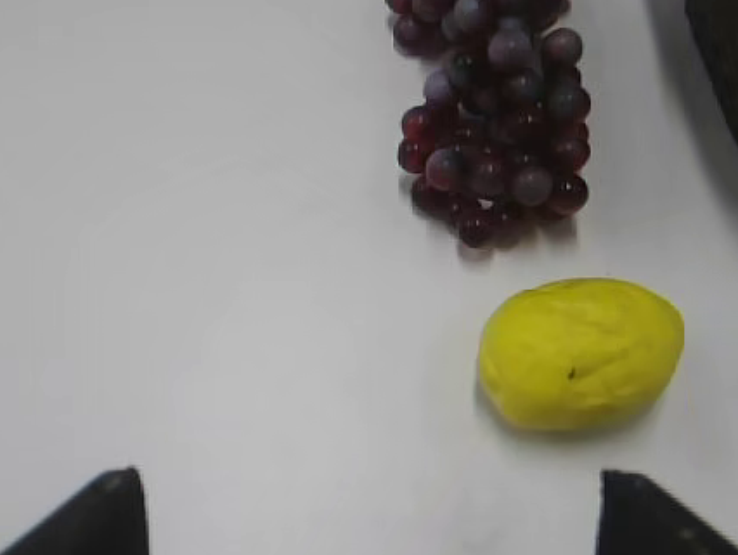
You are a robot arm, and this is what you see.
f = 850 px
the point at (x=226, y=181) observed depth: 17 inches
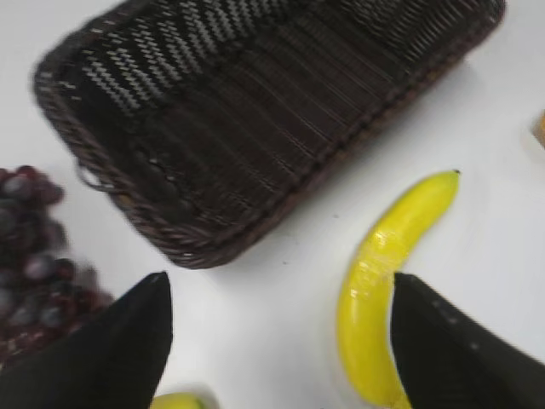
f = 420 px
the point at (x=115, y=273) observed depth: 13 inches
